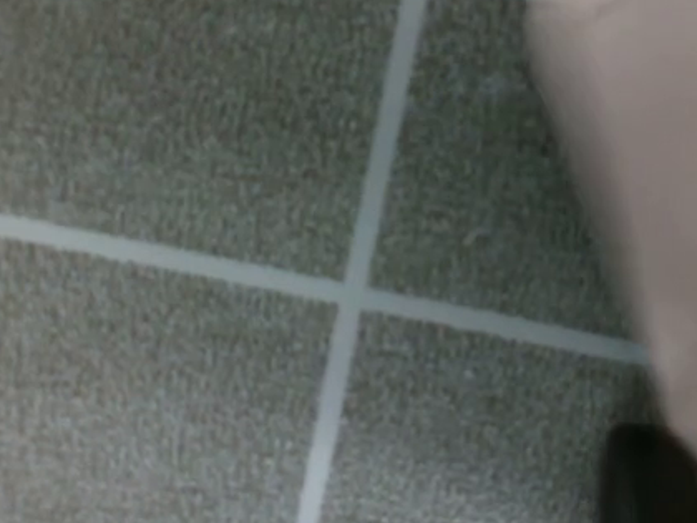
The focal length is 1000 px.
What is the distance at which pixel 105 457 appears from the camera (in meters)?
0.128

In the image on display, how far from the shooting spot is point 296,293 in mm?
125

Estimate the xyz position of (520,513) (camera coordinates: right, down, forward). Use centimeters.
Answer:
(2.2, 3.2, 12.9)

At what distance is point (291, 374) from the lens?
0.415ft

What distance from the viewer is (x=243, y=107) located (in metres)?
0.122

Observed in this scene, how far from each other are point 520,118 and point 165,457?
6.2cm

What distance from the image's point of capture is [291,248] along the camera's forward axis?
12.4 centimetres

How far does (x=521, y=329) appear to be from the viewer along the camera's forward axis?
12.5 cm

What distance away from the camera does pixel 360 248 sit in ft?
0.408

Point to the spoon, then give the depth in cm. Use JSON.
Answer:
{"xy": [681, 221], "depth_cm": 11.6}

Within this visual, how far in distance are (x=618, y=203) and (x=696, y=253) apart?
1.0cm

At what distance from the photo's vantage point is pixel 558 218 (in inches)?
4.85

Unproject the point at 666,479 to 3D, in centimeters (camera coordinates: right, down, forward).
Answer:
(3.0, 2.1, 9.6)

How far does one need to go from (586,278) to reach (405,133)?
2.9cm

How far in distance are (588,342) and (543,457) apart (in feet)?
0.052
